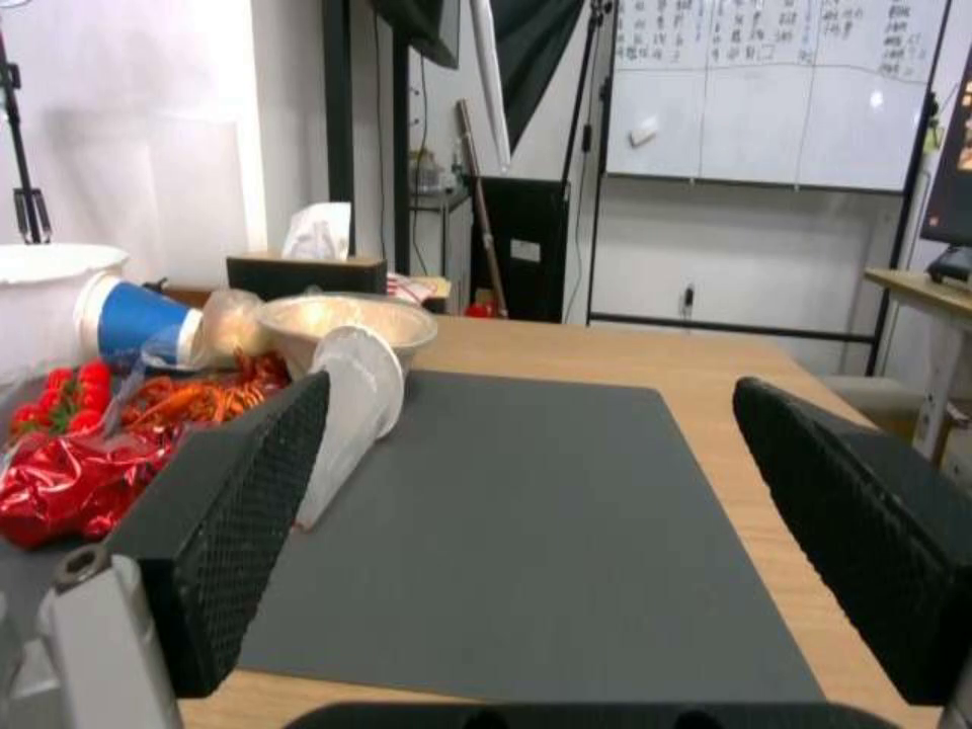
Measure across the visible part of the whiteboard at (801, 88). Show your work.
True size ≈ 141.9 cm
Edge pixels: (614, 77), (924, 96)
Size in pixels = √((924 − 614)² + (96 − 77)²) = 311 px
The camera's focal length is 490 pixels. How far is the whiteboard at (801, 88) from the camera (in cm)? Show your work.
Depth = focal length × true size ÷ size in pixels = 490 × 141.9 ÷ 311 = 223.6 cm
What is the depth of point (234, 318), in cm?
56.6
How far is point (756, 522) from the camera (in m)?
0.374
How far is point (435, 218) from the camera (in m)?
1.865
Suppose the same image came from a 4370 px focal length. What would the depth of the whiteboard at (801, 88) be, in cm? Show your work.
Depth = focal length × true size ÷ size in pixels = 4370 × 141.9 ÷ 311 = 1993.9 cm
